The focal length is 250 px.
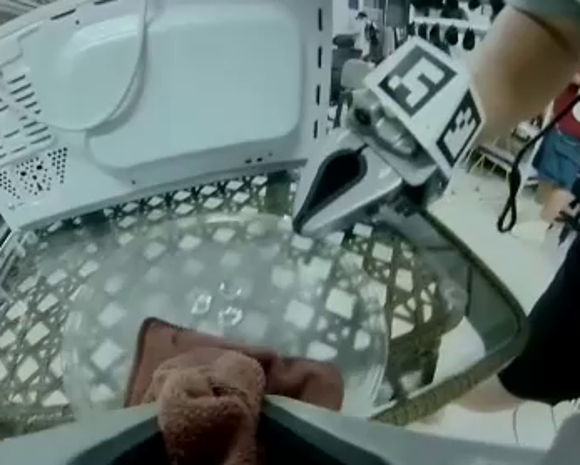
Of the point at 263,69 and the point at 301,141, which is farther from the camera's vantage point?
the point at 301,141

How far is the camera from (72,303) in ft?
0.629

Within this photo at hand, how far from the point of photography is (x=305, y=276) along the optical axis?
0.805 ft

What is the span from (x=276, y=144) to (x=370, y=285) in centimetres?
21.2

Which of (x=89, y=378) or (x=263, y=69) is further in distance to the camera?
(x=263, y=69)

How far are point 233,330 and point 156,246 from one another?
141 mm

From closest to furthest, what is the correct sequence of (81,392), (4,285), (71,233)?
(81,392) → (4,285) → (71,233)

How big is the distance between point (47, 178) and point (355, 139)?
0.351m

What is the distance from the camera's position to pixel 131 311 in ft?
0.631

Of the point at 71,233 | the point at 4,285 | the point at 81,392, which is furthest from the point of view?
the point at 71,233

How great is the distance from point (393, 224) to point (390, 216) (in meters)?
0.015

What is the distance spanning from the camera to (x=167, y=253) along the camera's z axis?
0.253 metres

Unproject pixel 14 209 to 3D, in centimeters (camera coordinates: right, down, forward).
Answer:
(-34.7, -4.8, 20.9)

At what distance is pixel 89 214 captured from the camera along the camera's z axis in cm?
31.3

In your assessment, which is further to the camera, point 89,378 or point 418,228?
point 418,228

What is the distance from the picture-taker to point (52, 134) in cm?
19.9

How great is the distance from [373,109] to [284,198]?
0.582 feet

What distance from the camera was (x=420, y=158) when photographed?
213 mm

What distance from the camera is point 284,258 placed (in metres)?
0.262

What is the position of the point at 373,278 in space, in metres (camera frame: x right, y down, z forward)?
(0.085, 0.044, 0.256)

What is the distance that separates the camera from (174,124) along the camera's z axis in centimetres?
24.2

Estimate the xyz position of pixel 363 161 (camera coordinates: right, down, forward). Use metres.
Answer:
(0.069, -0.067, 0.243)

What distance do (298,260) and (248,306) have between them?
7.6 cm
